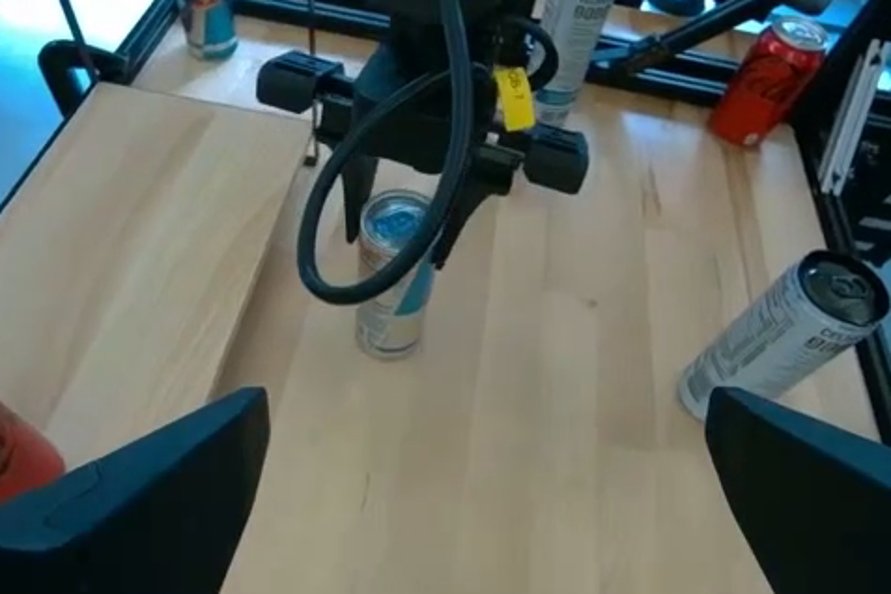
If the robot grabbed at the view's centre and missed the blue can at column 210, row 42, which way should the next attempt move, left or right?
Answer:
left
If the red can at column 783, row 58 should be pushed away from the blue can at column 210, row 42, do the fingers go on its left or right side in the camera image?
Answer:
left
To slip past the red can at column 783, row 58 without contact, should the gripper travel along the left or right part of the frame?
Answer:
left
